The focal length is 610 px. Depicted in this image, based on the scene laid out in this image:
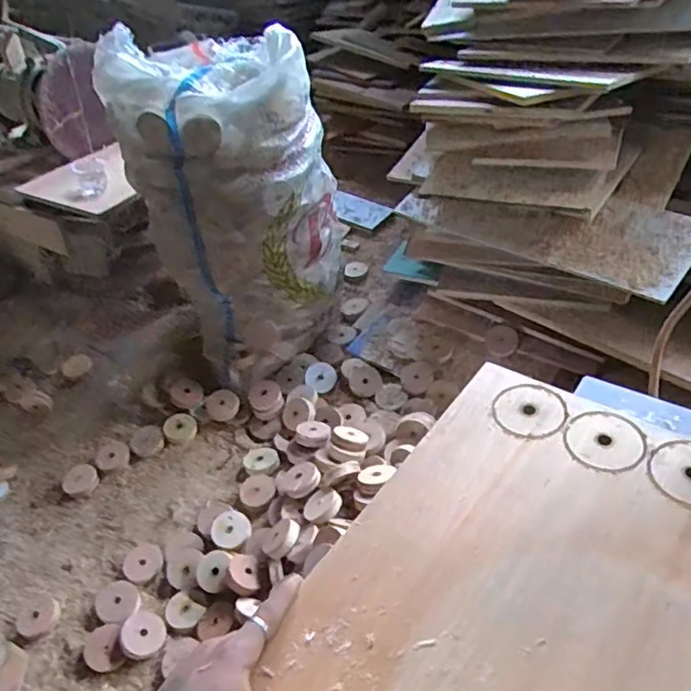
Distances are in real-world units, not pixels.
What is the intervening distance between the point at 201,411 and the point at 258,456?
7.36 inches

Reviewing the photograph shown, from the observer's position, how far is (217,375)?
1.29m

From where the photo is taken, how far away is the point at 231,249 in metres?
1.12

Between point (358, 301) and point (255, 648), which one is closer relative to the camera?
point (255, 648)

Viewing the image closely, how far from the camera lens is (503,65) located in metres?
1.33

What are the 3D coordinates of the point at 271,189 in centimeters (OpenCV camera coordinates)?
(-12.7, -26.9, 105.0)

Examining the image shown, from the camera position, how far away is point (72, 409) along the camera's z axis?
131.8 cm

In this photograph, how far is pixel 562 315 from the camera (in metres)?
1.27

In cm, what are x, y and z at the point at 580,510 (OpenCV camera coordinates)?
(18.9, 13.3, 48.9)

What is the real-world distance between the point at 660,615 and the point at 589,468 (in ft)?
0.42

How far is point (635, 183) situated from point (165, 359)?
104.5 centimetres

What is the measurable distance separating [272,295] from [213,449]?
335mm

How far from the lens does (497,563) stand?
0.46 metres

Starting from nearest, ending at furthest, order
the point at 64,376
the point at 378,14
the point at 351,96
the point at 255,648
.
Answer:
1. the point at 255,648
2. the point at 64,376
3. the point at 351,96
4. the point at 378,14

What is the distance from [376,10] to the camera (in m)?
2.58

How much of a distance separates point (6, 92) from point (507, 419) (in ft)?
5.95

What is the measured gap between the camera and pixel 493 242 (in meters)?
1.22

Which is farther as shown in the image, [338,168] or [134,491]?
[338,168]

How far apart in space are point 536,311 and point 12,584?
3.721 ft

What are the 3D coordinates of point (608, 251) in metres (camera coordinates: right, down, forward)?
(0.479, -0.171, 1.109)

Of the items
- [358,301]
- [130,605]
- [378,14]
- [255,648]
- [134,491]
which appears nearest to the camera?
[255,648]

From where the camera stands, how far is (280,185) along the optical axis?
106.1 cm

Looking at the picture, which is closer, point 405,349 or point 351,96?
point 405,349
